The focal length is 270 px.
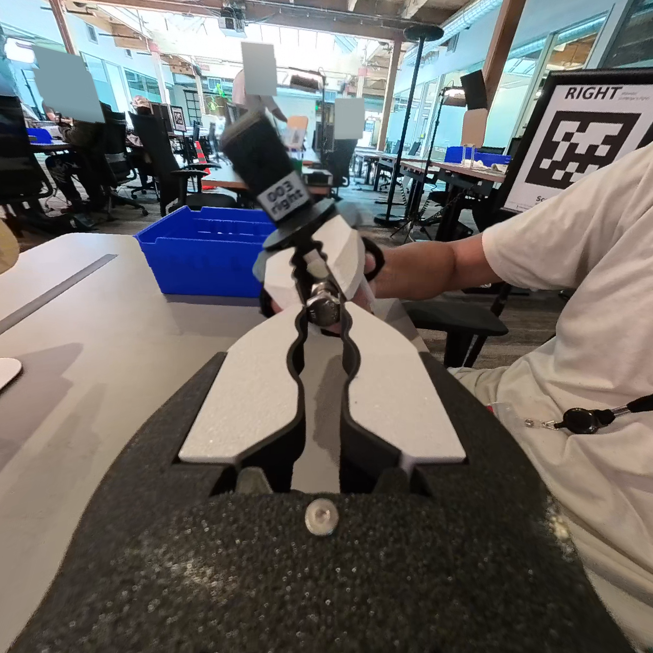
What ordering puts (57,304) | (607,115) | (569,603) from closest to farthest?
(569,603), (57,304), (607,115)

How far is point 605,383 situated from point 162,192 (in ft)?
7.99

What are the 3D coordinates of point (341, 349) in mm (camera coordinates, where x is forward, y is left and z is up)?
(387, -21, -33)

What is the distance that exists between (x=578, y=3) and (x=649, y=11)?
809 millimetres

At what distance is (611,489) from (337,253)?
0.39m

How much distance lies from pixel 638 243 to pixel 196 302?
58.6 centimetres

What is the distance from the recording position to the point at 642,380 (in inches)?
11.82

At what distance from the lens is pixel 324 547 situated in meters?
0.04

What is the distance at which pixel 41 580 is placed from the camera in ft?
0.57

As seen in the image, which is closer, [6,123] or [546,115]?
[546,115]

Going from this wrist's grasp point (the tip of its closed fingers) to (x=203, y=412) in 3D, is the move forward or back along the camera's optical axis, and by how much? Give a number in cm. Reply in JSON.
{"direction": "back", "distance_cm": 7.0}

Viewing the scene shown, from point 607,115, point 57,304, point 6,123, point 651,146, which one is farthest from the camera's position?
point 6,123

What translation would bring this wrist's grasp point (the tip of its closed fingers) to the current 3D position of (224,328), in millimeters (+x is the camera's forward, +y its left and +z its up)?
(263, 151, -13)

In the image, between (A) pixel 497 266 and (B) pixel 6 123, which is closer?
(A) pixel 497 266

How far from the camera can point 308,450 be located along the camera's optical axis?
0.852 ft

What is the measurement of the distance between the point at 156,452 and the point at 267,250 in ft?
0.65

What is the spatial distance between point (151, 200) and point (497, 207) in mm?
4475

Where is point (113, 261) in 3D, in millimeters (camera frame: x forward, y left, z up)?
(565, 439, 134)

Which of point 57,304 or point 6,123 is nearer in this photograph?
point 57,304

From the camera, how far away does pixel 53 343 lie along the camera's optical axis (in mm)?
354

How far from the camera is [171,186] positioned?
196.6 cm

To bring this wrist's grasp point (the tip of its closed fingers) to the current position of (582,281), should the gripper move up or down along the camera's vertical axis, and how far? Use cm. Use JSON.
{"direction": "up", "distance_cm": 5.2}

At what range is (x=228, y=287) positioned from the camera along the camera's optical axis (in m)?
0.47

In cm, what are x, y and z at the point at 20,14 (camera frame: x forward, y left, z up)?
(464.0, 518.1, 528.5)

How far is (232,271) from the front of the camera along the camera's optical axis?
0.44 meters

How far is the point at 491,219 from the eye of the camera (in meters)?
2.36

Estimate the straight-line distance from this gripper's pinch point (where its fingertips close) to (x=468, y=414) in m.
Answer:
0.09
